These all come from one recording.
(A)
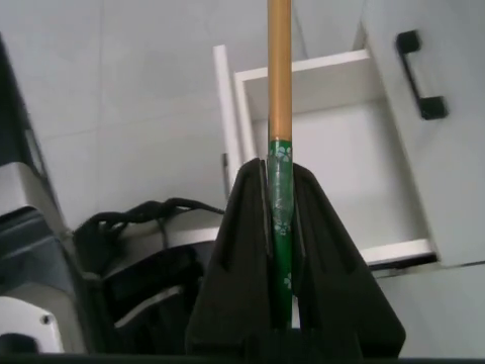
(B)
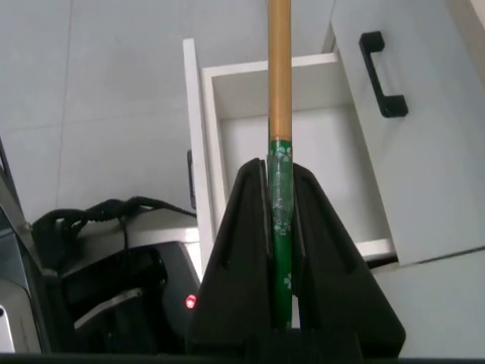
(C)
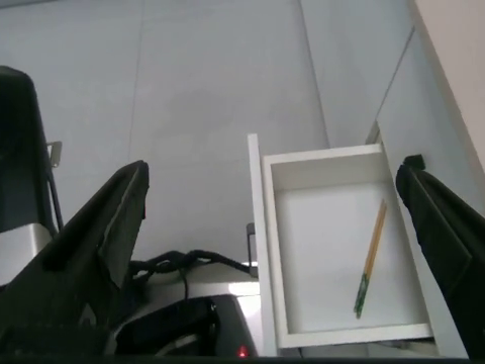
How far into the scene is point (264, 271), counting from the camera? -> It's about 19.6 inches away.
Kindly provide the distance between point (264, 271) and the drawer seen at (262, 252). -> Roughly 1.1 inches in a straight line.
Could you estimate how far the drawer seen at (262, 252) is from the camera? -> Around 19.8 inches.
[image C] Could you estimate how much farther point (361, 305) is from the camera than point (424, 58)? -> It's 9.5 inches farther away.
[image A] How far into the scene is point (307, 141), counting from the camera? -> Around 24.7 inches.
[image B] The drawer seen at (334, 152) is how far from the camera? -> That's 24.2 inches.
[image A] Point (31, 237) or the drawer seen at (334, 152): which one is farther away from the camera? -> The drawer seen at (334, 152) is further away.
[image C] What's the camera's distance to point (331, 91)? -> About 34.2 inches.
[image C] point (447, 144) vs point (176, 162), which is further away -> Farther: point (176, 162)
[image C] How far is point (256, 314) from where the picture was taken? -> About 30.9 inches from the camera.
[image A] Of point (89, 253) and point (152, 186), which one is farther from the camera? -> Point (152, 186) lies farther out.
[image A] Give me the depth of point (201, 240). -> Approximately 30.3 inches.
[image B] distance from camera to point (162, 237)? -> Looks like 29.6 inches.
